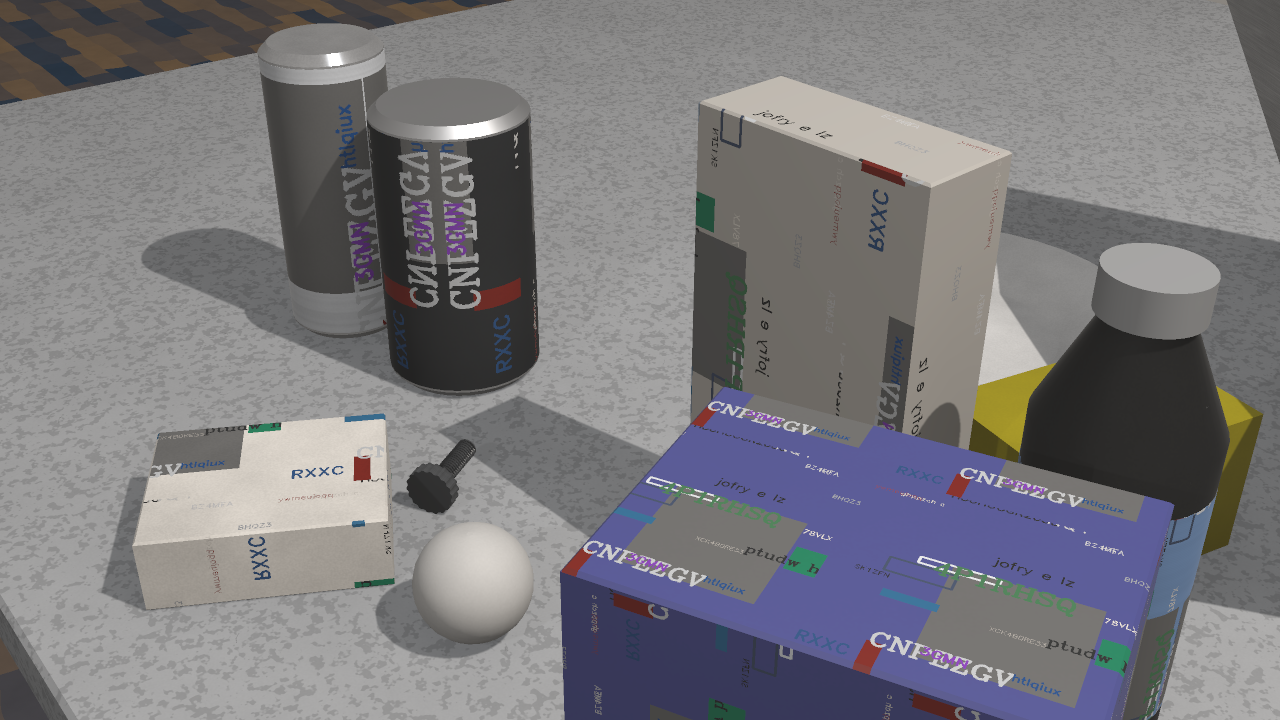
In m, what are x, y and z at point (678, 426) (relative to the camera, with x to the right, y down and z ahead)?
(0.016, 0.028, 0.577)

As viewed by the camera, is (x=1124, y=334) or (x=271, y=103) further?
(x=271, y=103)

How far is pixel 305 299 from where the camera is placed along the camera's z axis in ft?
2.071

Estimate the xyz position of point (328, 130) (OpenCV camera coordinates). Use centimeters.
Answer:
(-13.1, -9.7, 58.6)

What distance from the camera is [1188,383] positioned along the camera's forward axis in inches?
14.17

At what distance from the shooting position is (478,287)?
1.866 feet

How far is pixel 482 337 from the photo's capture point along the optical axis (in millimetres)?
581

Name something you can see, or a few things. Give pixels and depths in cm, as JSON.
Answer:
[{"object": "can", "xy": [326, 172], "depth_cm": 59.5}, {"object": "ball", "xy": [472, 582], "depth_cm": 43.8}]

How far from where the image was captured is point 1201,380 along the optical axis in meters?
0.363

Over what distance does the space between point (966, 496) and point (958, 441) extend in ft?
0.625

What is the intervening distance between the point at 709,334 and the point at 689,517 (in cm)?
22.1

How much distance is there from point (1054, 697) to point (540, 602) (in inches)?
11.45

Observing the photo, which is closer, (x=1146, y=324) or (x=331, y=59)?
(x=1146, y=324)

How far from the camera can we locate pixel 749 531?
0.242 metres

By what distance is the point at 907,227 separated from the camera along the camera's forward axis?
15.08 inches

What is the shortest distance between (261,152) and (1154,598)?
618 mm

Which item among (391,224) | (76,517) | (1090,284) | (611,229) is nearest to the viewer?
(76,517)

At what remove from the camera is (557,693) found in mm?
441
